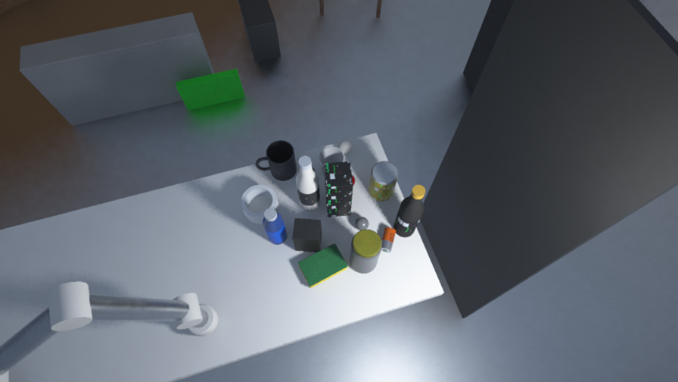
Point column 313, row 232 vs point column 411, row 350, which is nearer the lens? Tell me briefly. -> Point column 313, row 232 is the nearer one.
Depth-wise, which is further back, point column 62, row 296 or the battery at column 387, row 239? Tell me briefly. -> The battery at column 387, row 239 is the farther one.
From the camera, how far is the bottle at column 307, row 186? Round it. Tell me briefly. -> Looks like 105 centimetres.
How far from the camera would you say point column 100, row 174 is? Round it. Tell me briefly. -> About 225 centimetres from the camera.
Estimate how far from the lens point column 290, row 184 is. Round it. Tell me briefly. -> Roughly 123 centimetres from the viewpoint.
